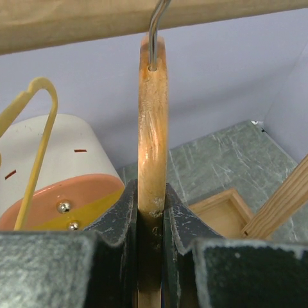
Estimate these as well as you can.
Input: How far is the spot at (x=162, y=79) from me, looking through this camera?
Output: Approximately 95 mm.
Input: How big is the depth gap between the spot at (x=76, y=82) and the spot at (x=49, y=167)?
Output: 64 mm.
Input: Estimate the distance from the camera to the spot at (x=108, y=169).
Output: 448 mm or so.
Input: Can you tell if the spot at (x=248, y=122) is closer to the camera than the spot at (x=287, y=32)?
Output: No
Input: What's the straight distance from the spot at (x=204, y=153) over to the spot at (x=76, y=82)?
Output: Approximately 442 mm.
